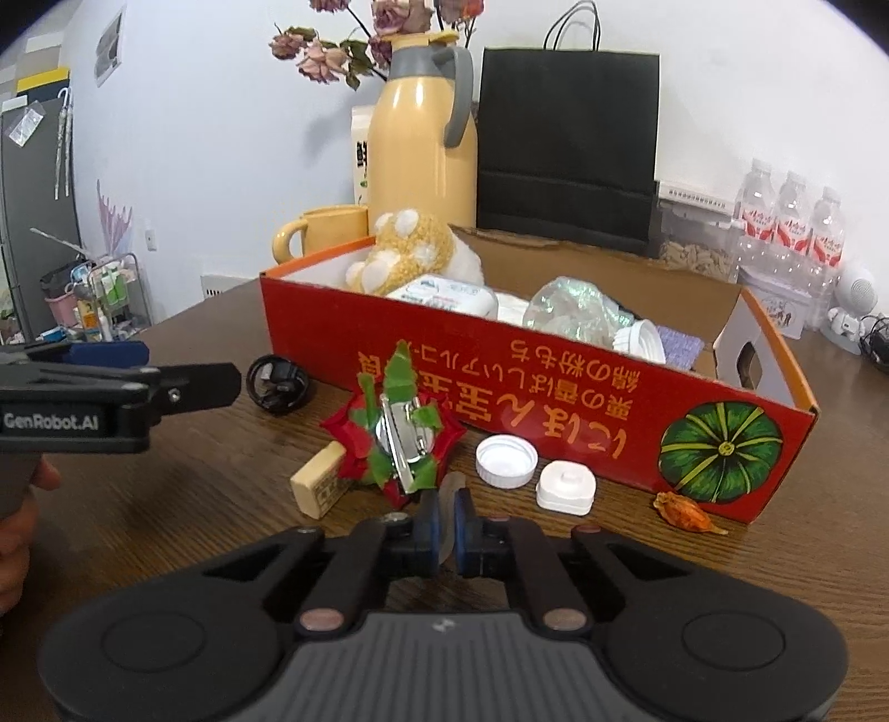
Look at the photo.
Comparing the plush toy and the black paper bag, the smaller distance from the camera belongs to the plush toy.
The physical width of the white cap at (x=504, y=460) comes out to 3 centimeters.
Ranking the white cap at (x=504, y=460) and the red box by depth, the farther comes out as the white cap.
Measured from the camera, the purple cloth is 24 centimeters away.
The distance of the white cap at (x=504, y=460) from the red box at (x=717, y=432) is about 10 centimeters.
